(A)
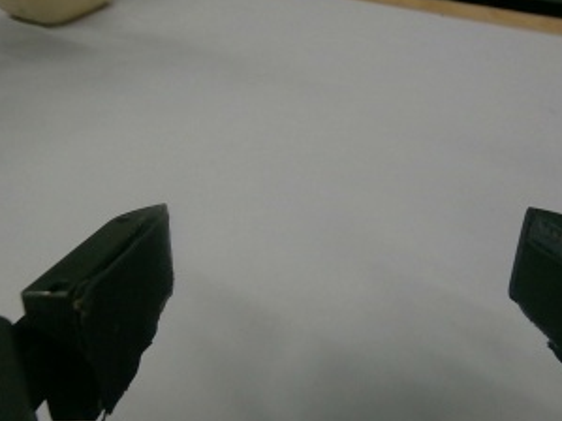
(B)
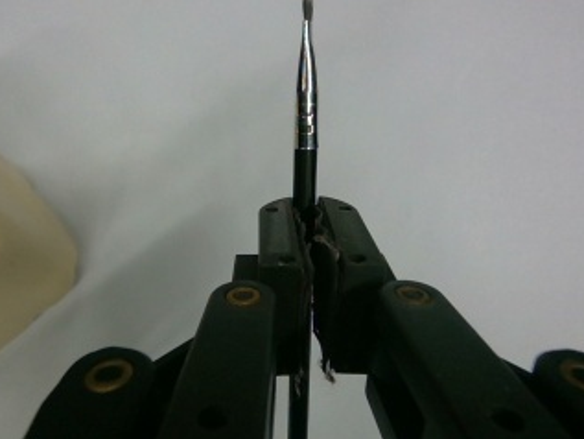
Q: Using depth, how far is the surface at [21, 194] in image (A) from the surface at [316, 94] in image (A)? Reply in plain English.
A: Measured point to point, the surface at [21, 194] in image (A) and the surface at [316, 94] in image (A) are 7.2 inches apart.
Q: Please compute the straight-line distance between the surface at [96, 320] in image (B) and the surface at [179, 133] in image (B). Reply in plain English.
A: The direct distance between the surface at [96, 320] in image (B) and the surface at [179, 133] in image (B) works out to 3.9 inches.
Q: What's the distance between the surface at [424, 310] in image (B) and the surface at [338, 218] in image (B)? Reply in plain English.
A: Measured in 3D, the distance from the surface at [424, 310] in image (B) to the surface at [338, 218] in image (B) is 1.3 inches.
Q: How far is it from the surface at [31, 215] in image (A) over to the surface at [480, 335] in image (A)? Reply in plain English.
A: Taking depth into account, the surface at [31, 215] in image (A) and the surface at [480, 335] in image (A) are 8.4 inches apart.
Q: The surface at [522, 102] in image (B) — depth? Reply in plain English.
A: The picture puts the surface at [522, 102] in image (B) at a depth of 9.0 inches.
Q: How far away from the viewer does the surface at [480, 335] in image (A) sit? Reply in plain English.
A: The z-distance from the camera to the surface at [480, 335] in image (A) is 6.0 inches.
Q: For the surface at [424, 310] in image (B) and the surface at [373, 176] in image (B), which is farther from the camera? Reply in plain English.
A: Depth comparison of the surface at [424, 310] in image (B) and the surface at [373, 176] in image (B): the farther is the surface at [373, 176] in image (B).
